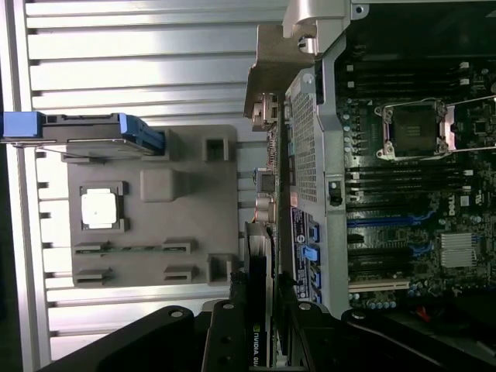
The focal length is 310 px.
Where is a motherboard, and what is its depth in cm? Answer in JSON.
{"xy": [417, 119], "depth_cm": 39.2}
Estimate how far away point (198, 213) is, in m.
0.40
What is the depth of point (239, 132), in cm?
40.7
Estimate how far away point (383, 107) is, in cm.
39.1
